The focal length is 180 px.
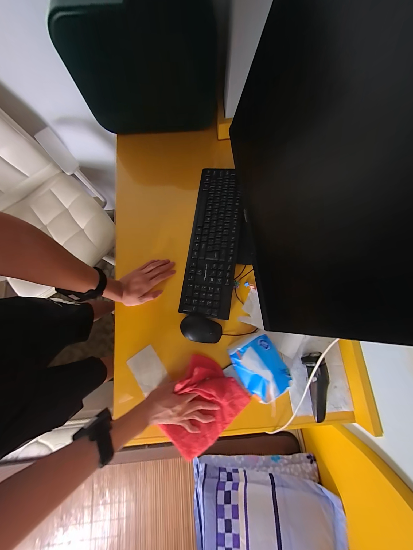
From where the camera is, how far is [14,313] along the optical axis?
0.39 m

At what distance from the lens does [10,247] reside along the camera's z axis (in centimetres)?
23.5

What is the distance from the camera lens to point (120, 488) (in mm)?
657

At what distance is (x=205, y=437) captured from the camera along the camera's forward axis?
41.0 centimetres

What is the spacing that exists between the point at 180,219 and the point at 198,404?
0.90m

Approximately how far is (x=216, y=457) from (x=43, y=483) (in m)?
0.61

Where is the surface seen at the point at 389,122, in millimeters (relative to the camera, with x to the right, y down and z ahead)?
(614, -512, 603)

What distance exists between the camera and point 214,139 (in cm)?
59.8

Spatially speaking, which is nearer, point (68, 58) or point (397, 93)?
point (68, 58)

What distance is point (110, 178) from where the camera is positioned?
1031 millimetres

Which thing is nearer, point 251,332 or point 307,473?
point 251,332

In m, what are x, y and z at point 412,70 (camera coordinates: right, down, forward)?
(0.553, -0.551, 0.482)

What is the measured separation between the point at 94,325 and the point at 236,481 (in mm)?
1108

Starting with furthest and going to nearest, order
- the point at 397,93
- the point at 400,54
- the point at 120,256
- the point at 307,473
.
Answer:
1. the point at 120,256
2. the point at 307,473
3. the point at 397,93
4. the point at 400,54

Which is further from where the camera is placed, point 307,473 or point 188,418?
point 307,473

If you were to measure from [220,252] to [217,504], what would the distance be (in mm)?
769

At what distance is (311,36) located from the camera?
0.38m

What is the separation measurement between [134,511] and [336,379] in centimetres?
85.6

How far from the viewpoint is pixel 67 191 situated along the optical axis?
83.6 cm

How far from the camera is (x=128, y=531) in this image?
0.64 m

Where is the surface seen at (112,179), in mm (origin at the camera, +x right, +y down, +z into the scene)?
(-541, -550, 1034)

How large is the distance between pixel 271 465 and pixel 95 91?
52.04 inches

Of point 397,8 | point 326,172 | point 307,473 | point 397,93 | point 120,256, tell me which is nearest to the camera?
point 397,8
